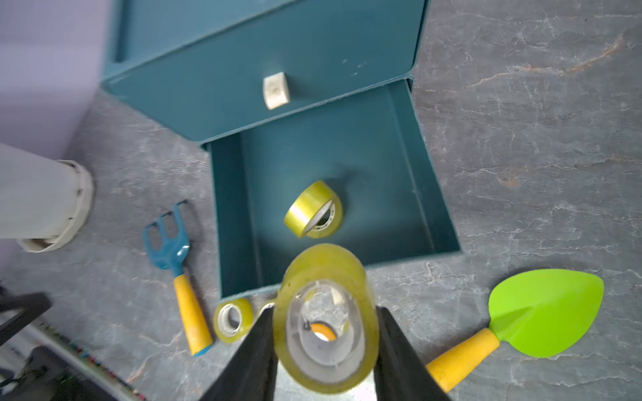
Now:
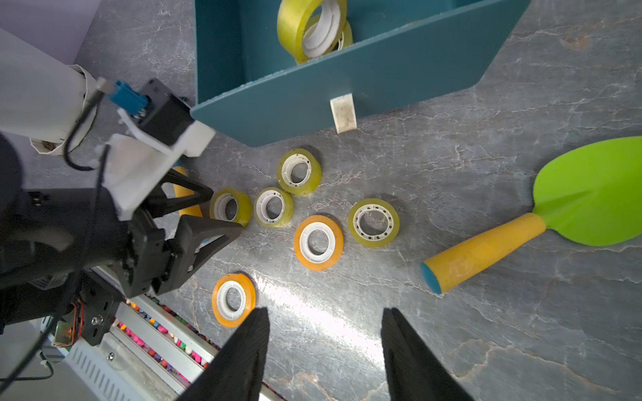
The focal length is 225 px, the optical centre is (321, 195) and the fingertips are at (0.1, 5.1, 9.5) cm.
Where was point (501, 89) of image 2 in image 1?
[458, 215]
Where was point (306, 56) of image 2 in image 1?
[305, 235]
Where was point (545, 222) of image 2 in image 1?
[498, 338]
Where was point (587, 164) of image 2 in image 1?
[525, 288]
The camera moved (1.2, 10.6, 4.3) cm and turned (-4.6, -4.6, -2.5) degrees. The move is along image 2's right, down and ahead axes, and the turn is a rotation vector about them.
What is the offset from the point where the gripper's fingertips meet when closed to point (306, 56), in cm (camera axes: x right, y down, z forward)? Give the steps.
In image 1: (305, 235)
Lens distortion: small, but non-square pixels can throw off triangulation
Depth: about 15.8 cm
Right of the camera: about -1.1 cm
Down from the camera: about -9.1 cm
From the fingertips = (right, down, depth) - fingertips = (-1.1, -9.1, 15.8) - (0.1, 5.1, 9.5) = (-1.2, -14.2, 6.3) cm
Between the fingers? no
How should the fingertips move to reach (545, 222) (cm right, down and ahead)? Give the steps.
In image 1: (498, 338)
Lens distortion: small, but non-square pixels can throw off triangulation
Depth: about 18.5 cm
Right of the camera = (x - centre x) * depth / focal length = (545 - 321) * 18.5 / 225 = 18.4 cm
Down from the camera = (y - centre y) * depth / focal length = (222 - 195) * 18.5 / 225 = 2.2 cm
From the fingertips = (right, down, depth) - fingertips = (18.4, 2.2, 18.5) - (0.1, 5.1, 9.5) = (18.3, -2.9, 9.0) cm
Between the fingers? no
